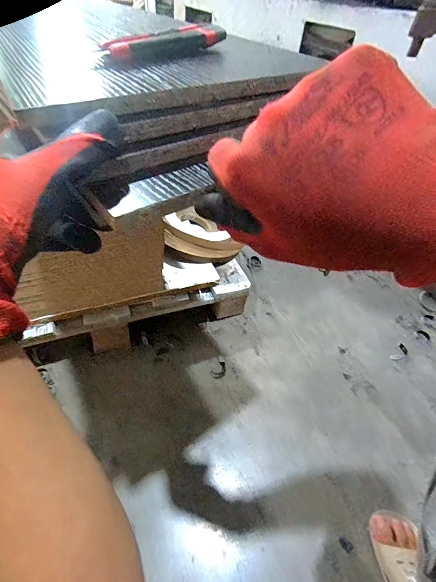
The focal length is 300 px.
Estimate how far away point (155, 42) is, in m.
0.286
